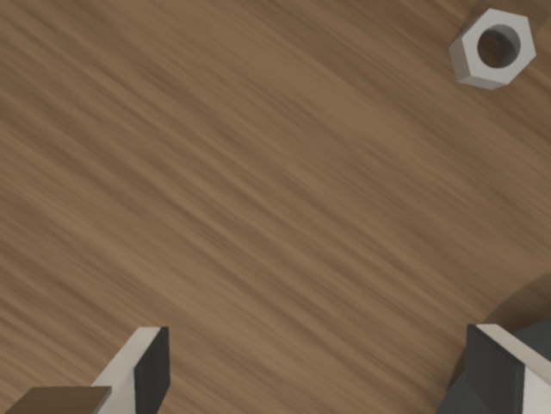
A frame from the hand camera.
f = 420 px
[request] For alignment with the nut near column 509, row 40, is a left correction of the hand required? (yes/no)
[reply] no
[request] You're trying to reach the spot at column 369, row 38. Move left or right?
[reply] right
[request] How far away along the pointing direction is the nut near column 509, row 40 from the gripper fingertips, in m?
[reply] 0.088 metres
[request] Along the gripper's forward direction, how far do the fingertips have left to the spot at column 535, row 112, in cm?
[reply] 9.6 centimetres
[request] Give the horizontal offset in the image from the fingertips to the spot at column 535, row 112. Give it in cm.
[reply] 12.6 centimetres right
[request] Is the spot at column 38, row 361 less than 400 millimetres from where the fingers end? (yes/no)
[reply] yes
